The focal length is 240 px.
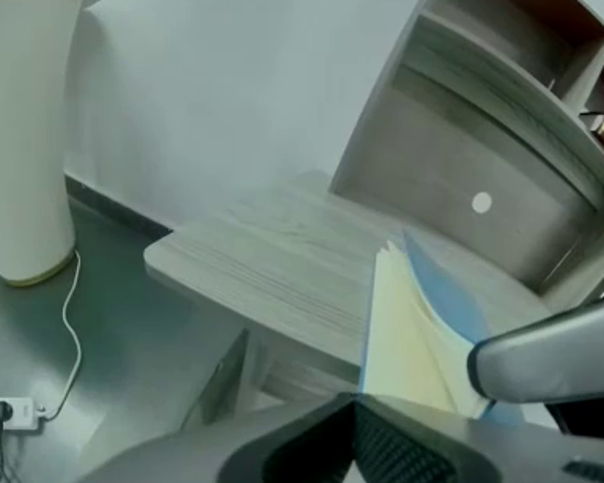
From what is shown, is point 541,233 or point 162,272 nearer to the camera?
point 162,272

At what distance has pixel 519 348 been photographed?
0.05 m

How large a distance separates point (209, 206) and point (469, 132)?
2.163 feet

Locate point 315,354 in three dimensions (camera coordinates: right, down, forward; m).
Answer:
(0.006, 0.069, 0.135)

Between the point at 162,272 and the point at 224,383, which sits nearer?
the point at 162,272

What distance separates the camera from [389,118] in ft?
1.48

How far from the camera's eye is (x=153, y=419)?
39.3 cm

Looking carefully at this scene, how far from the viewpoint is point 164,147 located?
2.058 ft

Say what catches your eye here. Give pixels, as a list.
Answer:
- white flared column (10, 110)

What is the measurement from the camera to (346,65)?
44.8 cm

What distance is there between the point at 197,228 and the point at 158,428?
0.47 m

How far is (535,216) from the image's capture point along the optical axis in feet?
1.31

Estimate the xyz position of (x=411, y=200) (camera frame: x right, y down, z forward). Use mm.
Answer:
(240, -98, 497)

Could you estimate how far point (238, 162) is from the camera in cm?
59.6

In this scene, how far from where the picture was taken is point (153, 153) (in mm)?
642

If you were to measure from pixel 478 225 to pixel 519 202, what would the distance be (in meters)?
0.12

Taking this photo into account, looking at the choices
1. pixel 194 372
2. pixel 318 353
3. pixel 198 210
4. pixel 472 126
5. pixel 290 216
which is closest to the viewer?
pixel 318 353

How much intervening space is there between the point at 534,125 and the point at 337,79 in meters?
0.42
